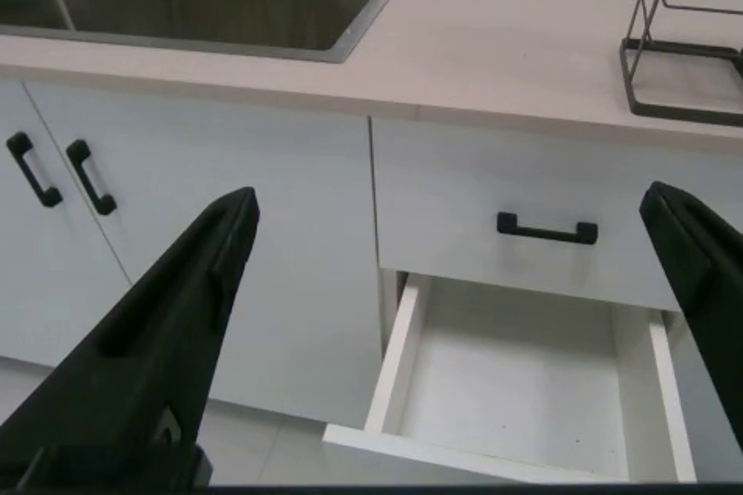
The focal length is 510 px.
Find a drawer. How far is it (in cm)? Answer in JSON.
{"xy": [528, 393], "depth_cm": 70.7}
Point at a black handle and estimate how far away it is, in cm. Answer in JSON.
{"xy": [78, 151], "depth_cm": 58.1}
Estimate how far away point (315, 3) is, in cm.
85.5
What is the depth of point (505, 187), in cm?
52.0
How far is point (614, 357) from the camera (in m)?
0.749
